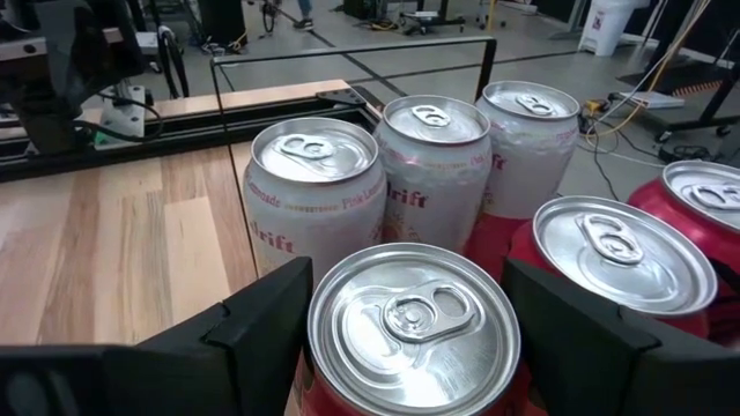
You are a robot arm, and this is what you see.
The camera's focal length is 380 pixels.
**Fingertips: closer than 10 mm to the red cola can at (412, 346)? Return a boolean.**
False

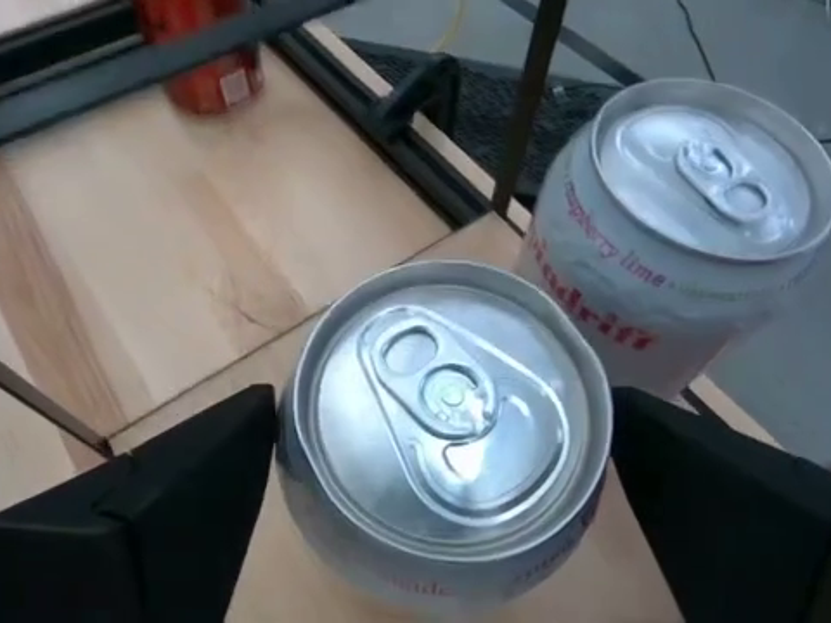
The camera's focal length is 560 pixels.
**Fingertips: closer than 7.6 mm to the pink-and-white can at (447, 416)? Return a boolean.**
False

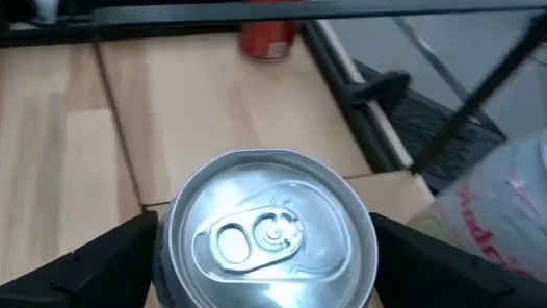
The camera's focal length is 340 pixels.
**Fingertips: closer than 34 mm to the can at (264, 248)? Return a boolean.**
True

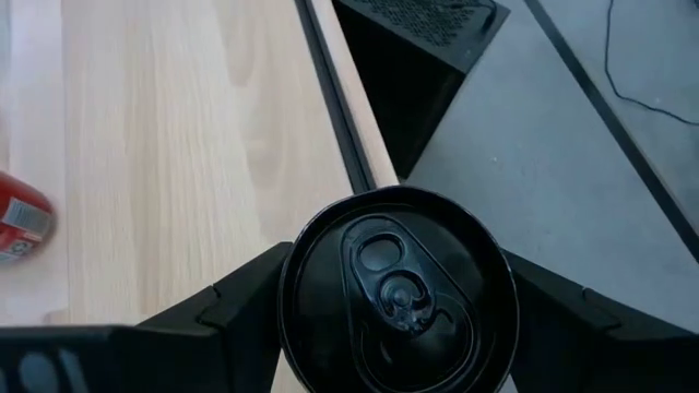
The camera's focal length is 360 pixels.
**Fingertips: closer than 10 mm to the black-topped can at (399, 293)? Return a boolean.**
False

